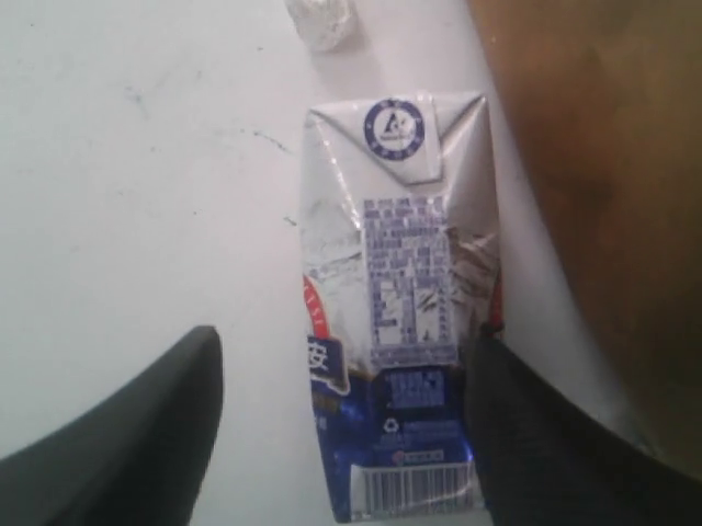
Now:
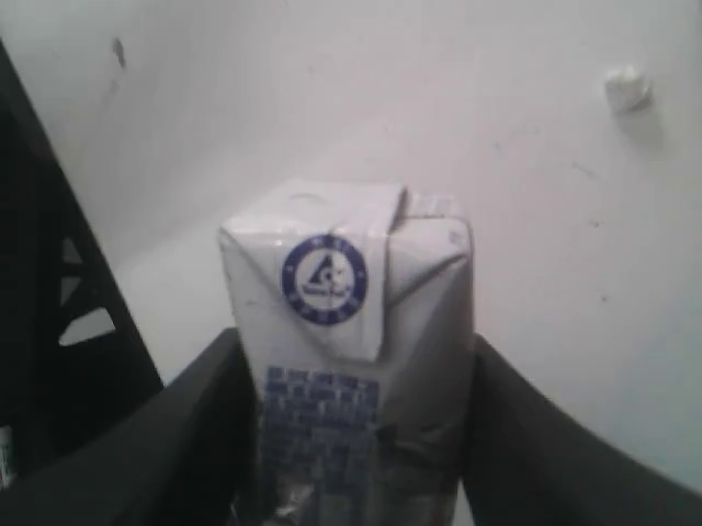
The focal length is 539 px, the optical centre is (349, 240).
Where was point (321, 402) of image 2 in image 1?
moved
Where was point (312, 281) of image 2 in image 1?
moved
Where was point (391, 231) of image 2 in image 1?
moved
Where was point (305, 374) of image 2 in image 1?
moved
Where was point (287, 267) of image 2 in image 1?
moved
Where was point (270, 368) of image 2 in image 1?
moved
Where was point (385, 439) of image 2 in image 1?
moved
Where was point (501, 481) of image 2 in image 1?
on the gripper
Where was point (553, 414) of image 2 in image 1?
on the gripper
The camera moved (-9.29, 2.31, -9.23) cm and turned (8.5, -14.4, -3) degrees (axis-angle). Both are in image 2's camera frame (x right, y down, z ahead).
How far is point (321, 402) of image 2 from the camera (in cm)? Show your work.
In image 1: it moved, so can't triangulate
Estimated depth: about 9.1 cm
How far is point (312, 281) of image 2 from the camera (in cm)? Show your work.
In image 1: it moved, so can't triangulate
Estimated depth: about 8.5 cm
